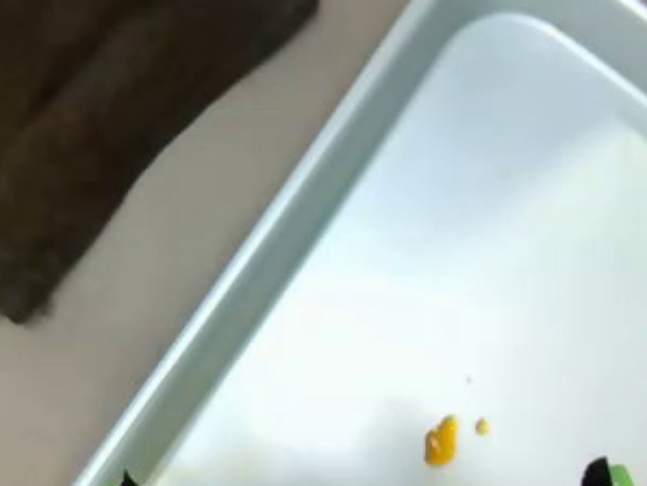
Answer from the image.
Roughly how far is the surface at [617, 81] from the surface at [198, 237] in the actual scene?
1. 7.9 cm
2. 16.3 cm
2. 16.3 cm
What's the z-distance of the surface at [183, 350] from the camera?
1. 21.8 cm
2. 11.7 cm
1. 21.8 cm
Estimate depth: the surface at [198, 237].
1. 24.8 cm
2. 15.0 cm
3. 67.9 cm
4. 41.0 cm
1. 24.8 cm
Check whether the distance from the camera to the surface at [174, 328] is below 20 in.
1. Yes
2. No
1. Yes
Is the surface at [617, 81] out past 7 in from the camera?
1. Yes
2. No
1. Yes
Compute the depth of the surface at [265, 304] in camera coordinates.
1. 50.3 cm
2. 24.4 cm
2. 24.4 cm
